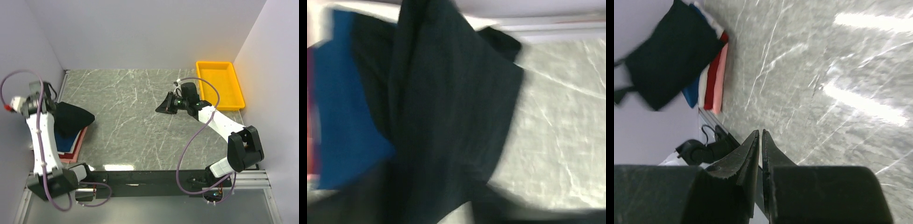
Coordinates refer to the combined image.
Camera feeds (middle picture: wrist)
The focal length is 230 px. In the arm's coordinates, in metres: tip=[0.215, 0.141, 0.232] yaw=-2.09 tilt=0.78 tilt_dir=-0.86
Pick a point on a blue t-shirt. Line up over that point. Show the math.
Blue t-shirt: at (342, 112)
Where the gripper would land: (413, 151)
Gap right in the picture ≈ -0.059 m
Gap up in the picture ≈ 0.029 m
Picture right, in the arm's axes = (cos(yaw), sin(yaw)) = (cos(-2.09), sin(-2.09)) = (-0.496, -0.868)
Picture up, in the arm's axes = (-sin(yaw), cos(yaw)) = (0.868, -0.496)
Move = gap right * picture right + gap up * picture up = -0.059 * (-0.496, -0.868) + 0.029 * (0.868, -0.496) = (0.054, 0.037) m
New position = tip + move = (0.215, 0.141) + (0.054, 0.037) = (0.269, 0.178) m
Length of the move = sqrt(0.054^2 + 0.037^2) = 0.065 m
Lined up before moving (within 0.02 m)? 0.065 >= 0.02, so no
